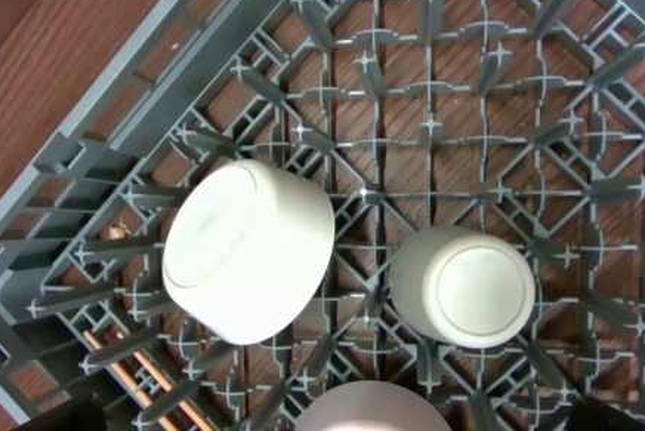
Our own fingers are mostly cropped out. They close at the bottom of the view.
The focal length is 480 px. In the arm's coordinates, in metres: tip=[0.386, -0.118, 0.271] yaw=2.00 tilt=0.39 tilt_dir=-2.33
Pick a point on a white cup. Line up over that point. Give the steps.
White cup: at (252, 234)
Going straight down, the gripper lands at: (387, 273)
Offset right in the image ≈ -0.071 m
Offset up in the image ≈ 0.028 m
Image right, in the arm's axes = (cos(yaw), sin(yaw)) = (cos(2.00), sin(2.00)) = (-0.416, 0.909)
Image up, in the arm's axes = (-sin(yaw), cos(yaw)) = (-0.909, -0.416)
Move = offset right · image right + offset up · image up = -0.071 · (-0.416, 0.909) + 0.028 · (-0.909, -0.416) = (0.004, -0.076) m
Goal = tip + move = (0.386, -0.118) + (0.004, -0.076) = (0.390, -0.194) m
Length of the move = √(0.004² + (-0.076)²) = 0.076 m
Already lined up (within 0.02 m)? 0.076 ≥ 0.02, so no
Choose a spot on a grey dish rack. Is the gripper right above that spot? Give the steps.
Grey dish rack: at (48, 285)
Going straight down, the gripper lands at: (387, 273)
Offset right in the image ≈ -0.287 m
Offset up in the image ≈ -0.022 m
Image right, in the arm's axes = (cos(yaw), sin(yaw)) = (cos(2.00), sin(2.00)) = (-0.416, 0.909)
Image up, in the arm's axes = (-sin(yaw), cos(yaw)) = (-0.909, -0.416)
Move = offset right · image right + offset up · image up = -0.287 · (-0.416, 0.909) + (-0.022) · (-0.909, -0.416) = (0.139, -0.252) m
Goal = tip + move = (0.386, -0.118) + (0.139, -0.252) = (0.525, -0.370) m
Length of the move = √(0.139² + (-0.252)²) = 0.288 m
Lined up (within 0.02 m)? 0.288 ≥ 0.02, so no
